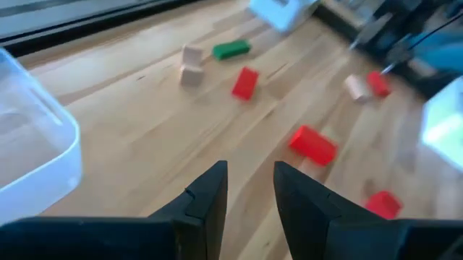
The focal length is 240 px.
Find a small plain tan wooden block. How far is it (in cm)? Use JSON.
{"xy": [192, 75], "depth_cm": 34.8}
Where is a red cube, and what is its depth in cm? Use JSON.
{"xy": [309, 143], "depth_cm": 34.1}
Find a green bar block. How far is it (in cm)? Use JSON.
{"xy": [226, 50], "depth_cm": 41.6}
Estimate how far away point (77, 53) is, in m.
0.33
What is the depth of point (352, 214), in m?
0.06
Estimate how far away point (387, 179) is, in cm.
39.2
